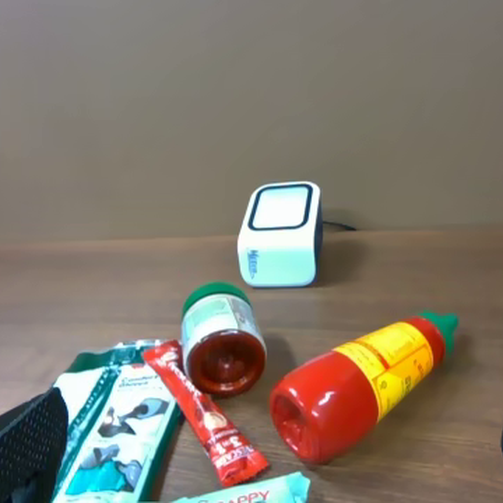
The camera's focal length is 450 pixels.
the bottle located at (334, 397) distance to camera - 28 centimetres
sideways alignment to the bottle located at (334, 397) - right: 3 centimetres
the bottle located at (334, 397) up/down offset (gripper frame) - down: 13 centimetres
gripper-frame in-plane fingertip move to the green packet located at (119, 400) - left: 13 centimetres / down: 19 centimetres
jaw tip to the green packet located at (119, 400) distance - 31 centimetres
